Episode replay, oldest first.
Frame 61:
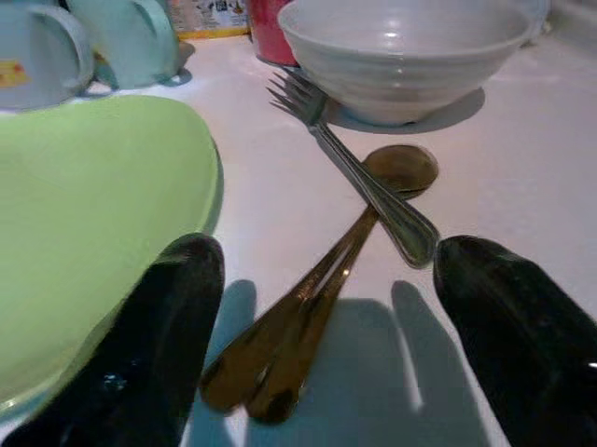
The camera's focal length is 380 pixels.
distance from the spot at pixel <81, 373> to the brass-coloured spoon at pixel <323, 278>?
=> Estimated: 11.3 centimeters.
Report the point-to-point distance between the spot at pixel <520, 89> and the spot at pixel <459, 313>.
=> Close to 27.8 centimeters.
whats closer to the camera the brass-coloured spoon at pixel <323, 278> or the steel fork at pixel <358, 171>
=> The brass-coloured spoon is nearer the lens.
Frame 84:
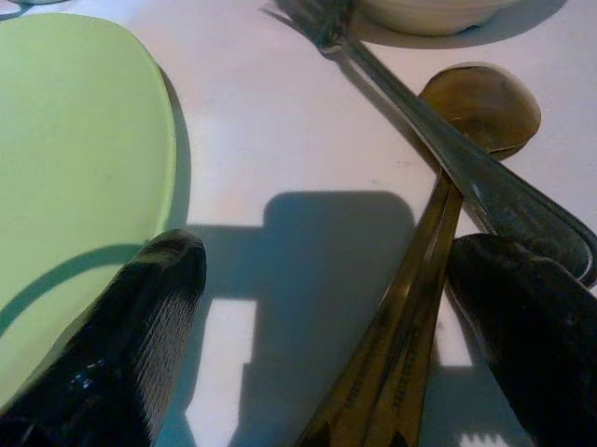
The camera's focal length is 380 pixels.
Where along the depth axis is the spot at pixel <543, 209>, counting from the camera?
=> Maybe 10.3 centimeters.
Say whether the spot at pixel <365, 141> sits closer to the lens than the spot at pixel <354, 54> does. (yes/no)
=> yes
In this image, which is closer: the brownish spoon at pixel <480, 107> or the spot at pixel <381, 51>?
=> The brownish spoon at pixel <480, 107>, it seems.
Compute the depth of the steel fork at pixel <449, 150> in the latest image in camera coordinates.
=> About 12.0 centimeters.
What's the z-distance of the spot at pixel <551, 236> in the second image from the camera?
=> It's roughly 9.8 centimeters from the lens.
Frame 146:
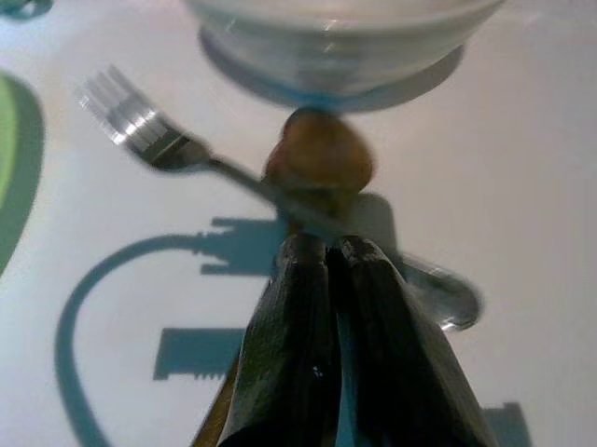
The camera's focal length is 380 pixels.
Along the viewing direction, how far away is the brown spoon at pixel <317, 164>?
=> That's 15.9 centimeters.
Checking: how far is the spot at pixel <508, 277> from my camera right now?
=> Close to 14.0 centimeters.
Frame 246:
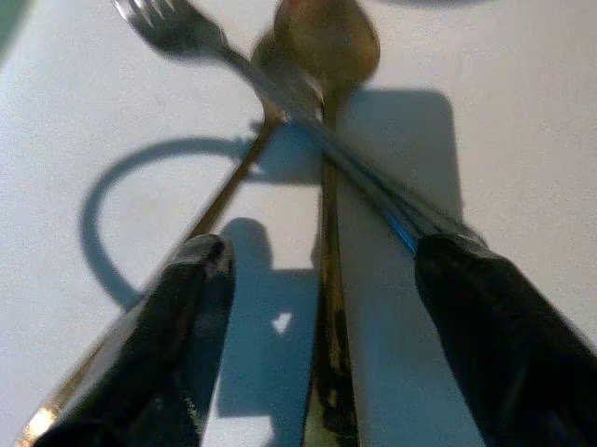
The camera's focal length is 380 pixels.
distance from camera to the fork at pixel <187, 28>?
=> Depth: 13.7 centimeters.
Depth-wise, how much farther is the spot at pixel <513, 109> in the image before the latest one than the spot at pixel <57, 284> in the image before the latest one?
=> The spot at pixel <513, 109> in the image before the latest one is farther by 5.5 centimeters.
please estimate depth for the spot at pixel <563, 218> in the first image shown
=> Looks like 19.0 centimeters.
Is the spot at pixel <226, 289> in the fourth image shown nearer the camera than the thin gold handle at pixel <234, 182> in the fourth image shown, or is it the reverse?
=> The spot at pixel <226, 289> in the fourth image shown.
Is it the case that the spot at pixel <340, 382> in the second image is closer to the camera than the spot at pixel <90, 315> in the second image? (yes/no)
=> no
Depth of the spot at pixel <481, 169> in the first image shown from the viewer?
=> I'd say 22.1 centimeters.
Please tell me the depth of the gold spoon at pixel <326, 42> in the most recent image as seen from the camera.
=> Close to 13.9 centimeters.
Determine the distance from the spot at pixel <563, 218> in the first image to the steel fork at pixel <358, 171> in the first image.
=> It comes to 10.6 centimeters.
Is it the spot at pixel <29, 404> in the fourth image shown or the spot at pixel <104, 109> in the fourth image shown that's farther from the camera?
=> The spot at pixel <104, 109> in the fourth image shown, I'd say.
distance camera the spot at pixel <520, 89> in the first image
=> Approximately 29.8 centimeters.
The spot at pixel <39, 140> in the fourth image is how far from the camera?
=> That's 12.5 centimeters.
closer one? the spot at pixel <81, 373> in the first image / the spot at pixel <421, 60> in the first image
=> The spot at pixel <81, 373> in the first image, it seems.
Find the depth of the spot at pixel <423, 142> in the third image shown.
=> 17.8 centimeters from the camera.
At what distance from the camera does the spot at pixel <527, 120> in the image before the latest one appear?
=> The depth is 18.7 centimeters.
